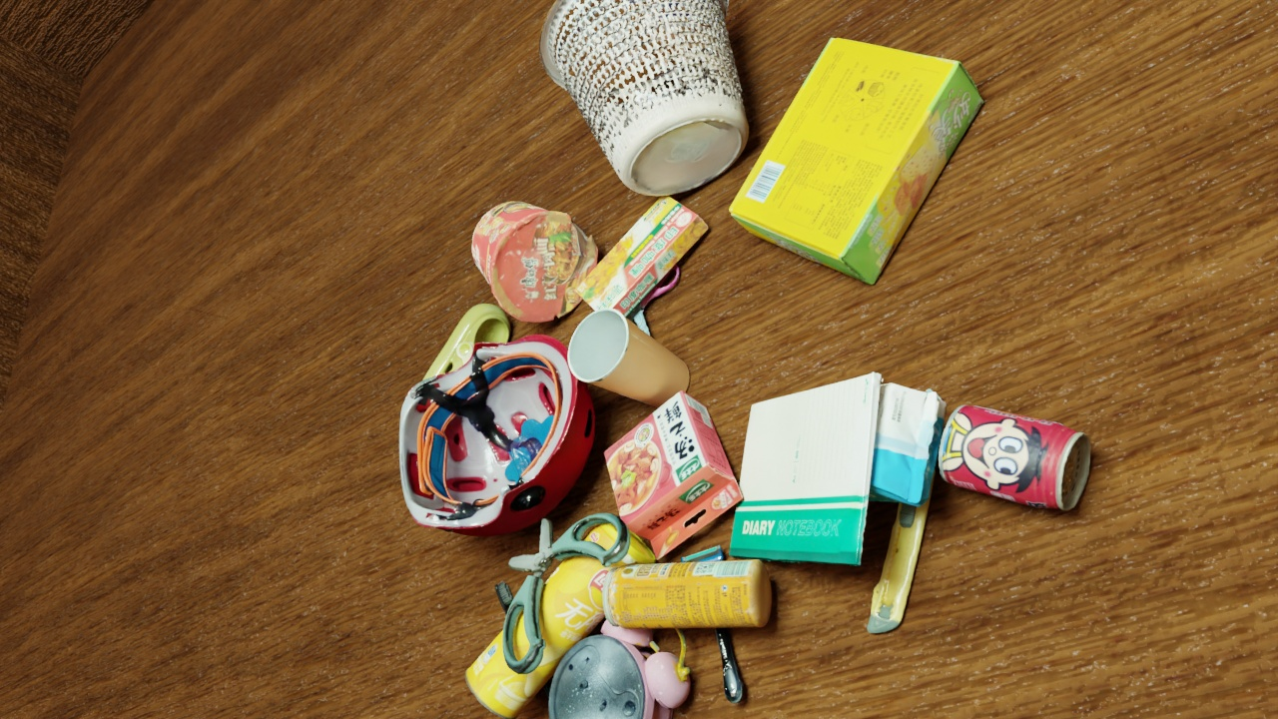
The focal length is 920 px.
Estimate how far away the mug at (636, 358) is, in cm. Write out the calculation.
Edge pixels: (586, 316), (686, 390)
Actual size parallel to the image plane ~ 12.9 cm
Size in pixels = sqrt((686 - 586)**2 + (390 - 316)**2) = 124 px
Distance from the camera = focal length * actual size / size in pixels = 920 * 12.9 / 124 = 95.7 cm
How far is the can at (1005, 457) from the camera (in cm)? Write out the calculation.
Edge pixels: (940, 442), (1089, 474)
Actual size parallel to the image plane ~ 11.7 cm
Size in pixels = sqrt((1089 - 940)**2 + (474 - 442)**2) = 152 px
Distance from the camera = focal length * actual size / size in pixels = 920 * 11.7 / 152 = 70.8 cm
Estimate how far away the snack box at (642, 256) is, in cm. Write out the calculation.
Edge pixels: (687, 207), (592, 309)
Actual size parallel to the image plane ~ 15.9 cm
Size in pixels = sqrt((687 - 592)**2 + (309 - 207)**2) = 139 px
Distance from the camera = focal length * actual size / size in pixels = 920 * 15.9 / 139 = 105.2 cm
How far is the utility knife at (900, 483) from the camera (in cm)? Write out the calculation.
Edge pixels: (911, 388), (885, 632)
Actual size parallel to the image plane ~ 20.8 cm
Size in pixels = sqrt((911 - 885)**2 + (632 - 388)**2) = 245 px
Distance from the camera = focal length * actual size / size in pixels = 920 * 20.8 / 245 = 78.1 cm
